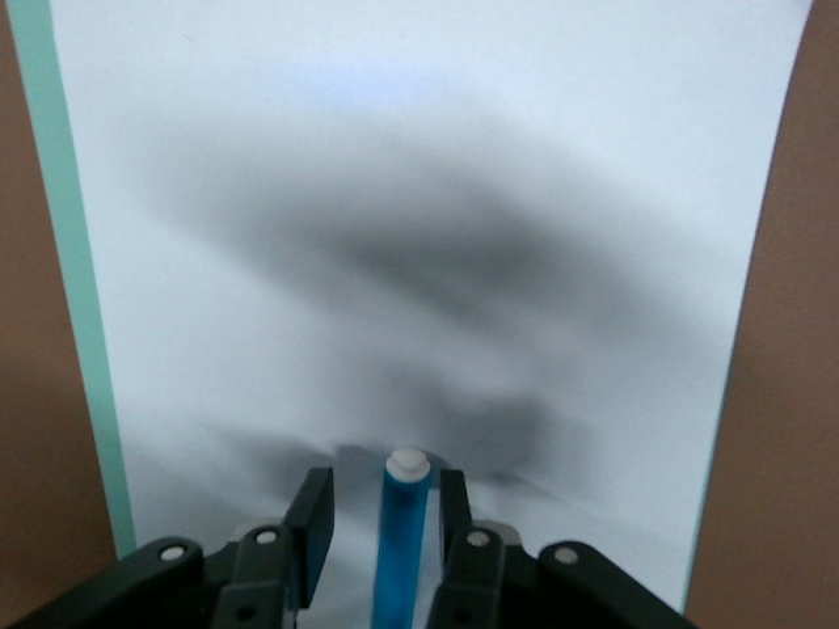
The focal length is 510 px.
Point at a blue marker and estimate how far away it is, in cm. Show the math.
Position in the image: (400, 537)
Edges: (380, 537), (423, 541)
Size in pixels = √((423 - 380)² + (541 - 537)²) = 43 px
Physical size ≈ 1.5 cm
Depth = focal length · physical size / size in pixels = 510 · 1.5 / 43 = 17.8 cm
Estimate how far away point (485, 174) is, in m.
0.15
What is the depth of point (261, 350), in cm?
17.2
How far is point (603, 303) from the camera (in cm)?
15.8
